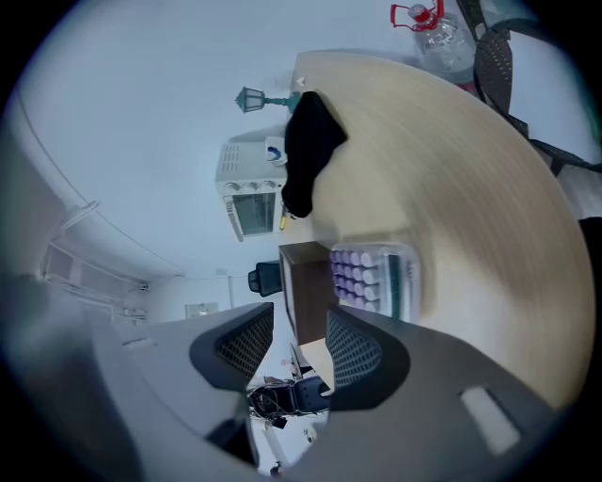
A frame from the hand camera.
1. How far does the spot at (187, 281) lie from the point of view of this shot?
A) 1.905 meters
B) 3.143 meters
A) 1.905 meters
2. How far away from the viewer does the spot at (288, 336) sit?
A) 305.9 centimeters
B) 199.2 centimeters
B) 199.2 centimeters
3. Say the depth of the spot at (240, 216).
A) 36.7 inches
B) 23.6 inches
B) 23.6 inches
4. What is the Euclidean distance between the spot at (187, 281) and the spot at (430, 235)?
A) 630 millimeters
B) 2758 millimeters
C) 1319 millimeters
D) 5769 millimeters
B) 2758 millimeters
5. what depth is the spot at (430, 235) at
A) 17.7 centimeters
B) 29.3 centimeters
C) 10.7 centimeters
C) 10.7 centimeters
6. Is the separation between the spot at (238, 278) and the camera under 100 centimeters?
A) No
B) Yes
A) No
